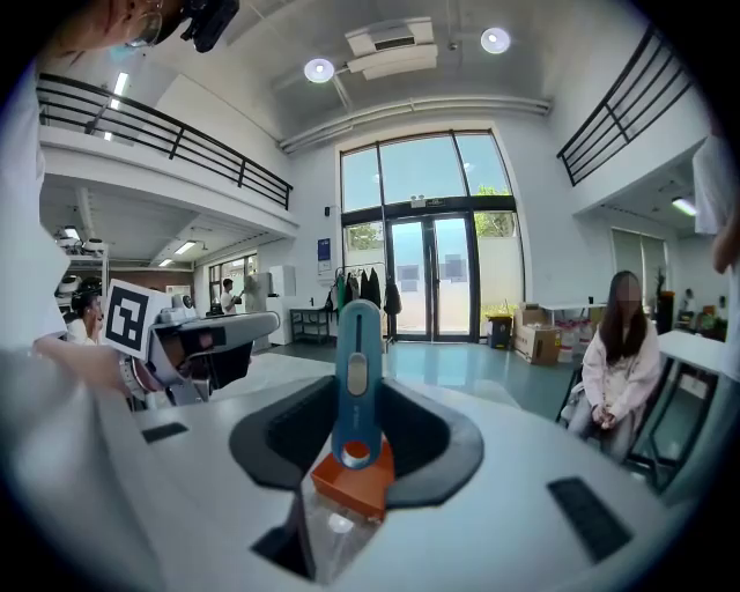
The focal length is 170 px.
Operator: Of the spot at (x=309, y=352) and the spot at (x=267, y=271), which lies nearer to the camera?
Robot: The spot at (x=309, y=352)
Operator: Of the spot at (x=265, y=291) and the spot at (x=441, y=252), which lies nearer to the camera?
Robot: The spot at (x=441, y=252)
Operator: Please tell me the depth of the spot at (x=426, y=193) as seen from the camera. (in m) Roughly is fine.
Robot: ~3.0 m
